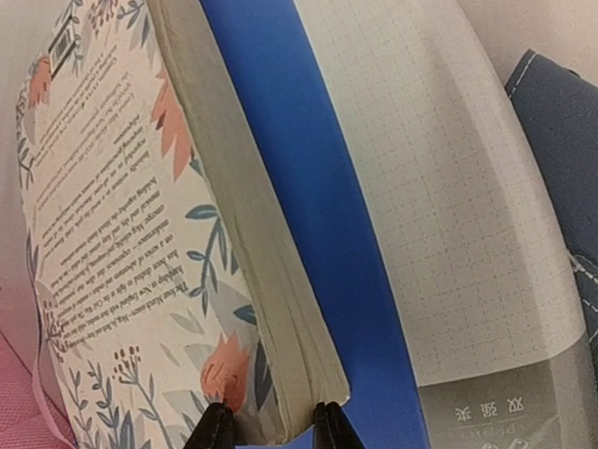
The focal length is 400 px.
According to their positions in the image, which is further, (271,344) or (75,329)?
(75,329)

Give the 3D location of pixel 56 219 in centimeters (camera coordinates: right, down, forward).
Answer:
(-10.9, -0.2, 15.8)

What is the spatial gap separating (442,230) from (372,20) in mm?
63

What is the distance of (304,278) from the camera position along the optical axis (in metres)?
0.118

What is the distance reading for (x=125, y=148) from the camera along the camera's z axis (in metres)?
0.127

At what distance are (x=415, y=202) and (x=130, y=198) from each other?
0.089 metres

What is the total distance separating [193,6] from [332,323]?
13.0 centimetres

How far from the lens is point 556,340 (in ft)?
0.264

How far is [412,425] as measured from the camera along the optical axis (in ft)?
0.319

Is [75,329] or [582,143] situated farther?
[75,329]

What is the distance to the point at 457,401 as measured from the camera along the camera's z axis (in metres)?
0.091

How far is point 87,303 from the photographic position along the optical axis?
5.63 inches

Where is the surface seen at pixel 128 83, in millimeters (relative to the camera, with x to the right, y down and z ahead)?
(-60, -50, 127)

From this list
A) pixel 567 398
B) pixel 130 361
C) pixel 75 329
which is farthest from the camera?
pixel 75 329

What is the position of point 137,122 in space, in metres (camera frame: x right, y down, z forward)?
(-0.053, -0.034, 0.123)

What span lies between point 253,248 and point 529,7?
12.6 cm

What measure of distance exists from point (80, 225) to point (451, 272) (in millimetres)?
136

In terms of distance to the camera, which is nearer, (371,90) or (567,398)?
(567,398)

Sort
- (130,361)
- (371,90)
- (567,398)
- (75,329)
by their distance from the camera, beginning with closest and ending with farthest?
(567,398)
(371,90)
(130,361)
(75,329)

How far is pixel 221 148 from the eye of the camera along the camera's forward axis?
117 mm

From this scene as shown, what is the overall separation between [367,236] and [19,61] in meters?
0.395

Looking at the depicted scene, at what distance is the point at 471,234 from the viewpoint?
0.092m

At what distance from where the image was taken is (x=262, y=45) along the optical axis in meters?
0.128
